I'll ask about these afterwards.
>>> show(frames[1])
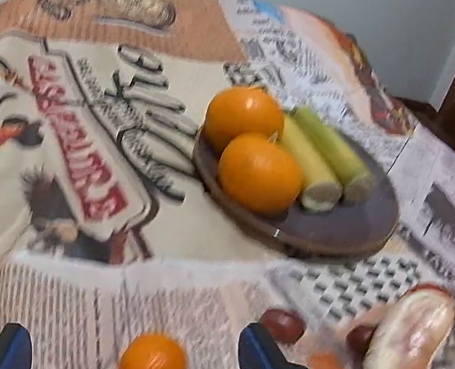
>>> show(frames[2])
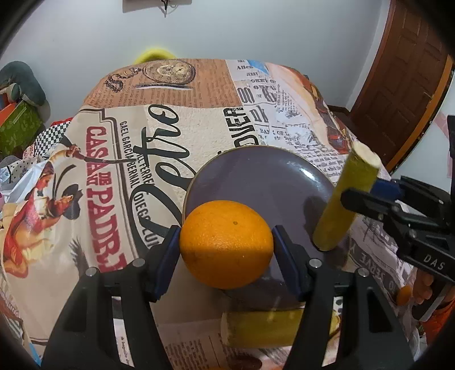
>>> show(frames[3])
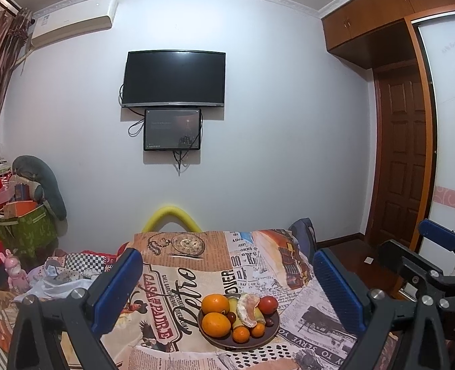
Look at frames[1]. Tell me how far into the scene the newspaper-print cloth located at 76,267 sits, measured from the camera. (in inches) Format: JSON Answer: {"estimate_in": 8.5}
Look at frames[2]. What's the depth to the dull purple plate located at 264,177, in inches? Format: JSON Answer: {"estimate_in": 8.3}
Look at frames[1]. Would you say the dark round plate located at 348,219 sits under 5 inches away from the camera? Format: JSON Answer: {"estimate": false}
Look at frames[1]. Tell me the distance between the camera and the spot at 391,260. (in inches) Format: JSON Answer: {"estimate_in": 11.6}
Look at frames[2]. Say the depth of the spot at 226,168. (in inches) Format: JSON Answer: {"estimate_in": 8.0}
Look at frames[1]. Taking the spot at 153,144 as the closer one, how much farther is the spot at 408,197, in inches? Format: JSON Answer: {"estimate_in": 2.0}
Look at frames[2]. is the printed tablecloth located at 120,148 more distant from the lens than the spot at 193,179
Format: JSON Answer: {"estimate": true}
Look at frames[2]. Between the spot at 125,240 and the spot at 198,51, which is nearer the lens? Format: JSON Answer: {"estimate": "spot at 125,240"}
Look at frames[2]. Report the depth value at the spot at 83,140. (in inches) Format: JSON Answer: {"estimate_in": 7.9}
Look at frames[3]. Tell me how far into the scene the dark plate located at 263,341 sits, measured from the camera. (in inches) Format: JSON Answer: {"estimate_in": 13.4}
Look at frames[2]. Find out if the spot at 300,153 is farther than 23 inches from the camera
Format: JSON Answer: {"estimate": false}
